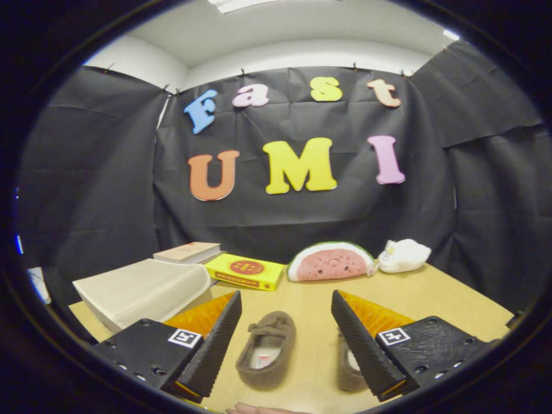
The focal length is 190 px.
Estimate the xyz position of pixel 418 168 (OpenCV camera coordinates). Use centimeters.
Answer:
(77.3, -25.2, 77.0)

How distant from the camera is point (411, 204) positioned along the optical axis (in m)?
0.79

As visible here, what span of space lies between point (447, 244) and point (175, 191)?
1.66 metres

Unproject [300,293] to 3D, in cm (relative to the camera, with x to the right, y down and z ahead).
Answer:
(6.9, 30.3, 50.5)

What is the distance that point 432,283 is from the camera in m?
0.36

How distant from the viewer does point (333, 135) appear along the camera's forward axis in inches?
35.52

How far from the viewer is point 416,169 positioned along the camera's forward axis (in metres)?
0.78

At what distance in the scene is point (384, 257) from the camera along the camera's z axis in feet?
1.86

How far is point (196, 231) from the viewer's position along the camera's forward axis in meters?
1.01

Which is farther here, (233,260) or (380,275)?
(233,260)

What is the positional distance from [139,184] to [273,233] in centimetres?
92.0

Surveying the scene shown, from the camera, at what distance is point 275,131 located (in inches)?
37.84

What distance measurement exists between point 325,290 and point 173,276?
0.44 m

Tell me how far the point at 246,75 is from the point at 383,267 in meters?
1.56

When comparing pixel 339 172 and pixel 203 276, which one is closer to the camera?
pixel 203 276

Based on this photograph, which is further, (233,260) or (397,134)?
(397,134)

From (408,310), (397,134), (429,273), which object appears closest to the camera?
(408,310)

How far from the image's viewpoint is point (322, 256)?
58.3 cm

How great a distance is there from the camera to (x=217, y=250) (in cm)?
81.1

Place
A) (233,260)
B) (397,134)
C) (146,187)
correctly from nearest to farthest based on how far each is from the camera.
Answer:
(233,260) → (397,134) → (146,187)

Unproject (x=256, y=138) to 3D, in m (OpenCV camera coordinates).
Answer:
(-0.118, -0.439, 0.979)

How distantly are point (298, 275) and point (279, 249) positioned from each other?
0.35 metres

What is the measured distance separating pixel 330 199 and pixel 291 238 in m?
0.30
